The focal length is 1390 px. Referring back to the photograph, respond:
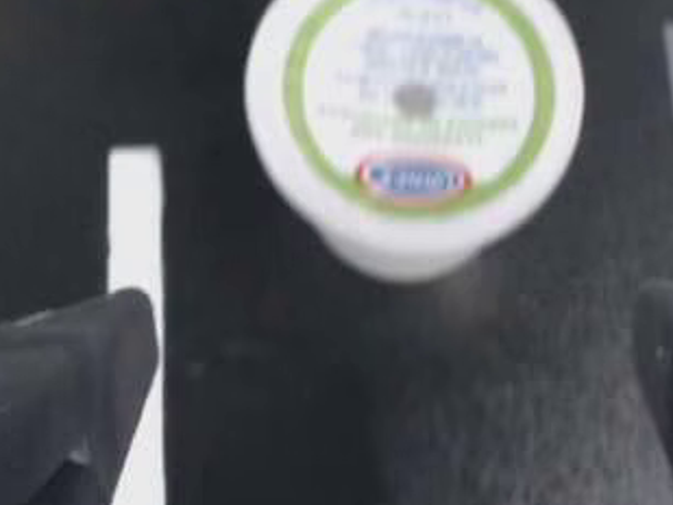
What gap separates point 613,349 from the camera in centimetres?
23.1

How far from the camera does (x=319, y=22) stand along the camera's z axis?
7.74 inches

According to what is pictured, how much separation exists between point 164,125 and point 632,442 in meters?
0.096

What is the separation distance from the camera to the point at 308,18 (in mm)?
197

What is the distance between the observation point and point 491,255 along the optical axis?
0.774 ft

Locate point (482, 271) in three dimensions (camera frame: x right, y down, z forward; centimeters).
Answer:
(2.5, 0.3, 23.5)

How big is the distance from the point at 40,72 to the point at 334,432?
0.081 m

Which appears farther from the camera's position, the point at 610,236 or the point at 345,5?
the point at 610,236

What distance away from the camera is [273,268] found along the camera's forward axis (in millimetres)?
236

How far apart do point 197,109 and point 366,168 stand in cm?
6.1

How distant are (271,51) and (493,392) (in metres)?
0.070

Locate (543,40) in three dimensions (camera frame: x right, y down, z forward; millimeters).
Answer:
(29, -30, 195)

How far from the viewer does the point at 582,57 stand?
9.66 inches

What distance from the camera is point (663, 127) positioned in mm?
242

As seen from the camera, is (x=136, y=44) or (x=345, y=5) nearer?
(x=345, y=5)

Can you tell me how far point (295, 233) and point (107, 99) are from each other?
0.041 m

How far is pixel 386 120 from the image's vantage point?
0.192 metres

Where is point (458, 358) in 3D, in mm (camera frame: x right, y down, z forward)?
(20, 18, 231)

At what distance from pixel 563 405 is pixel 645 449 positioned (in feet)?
0.050

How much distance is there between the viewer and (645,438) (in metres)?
0.227
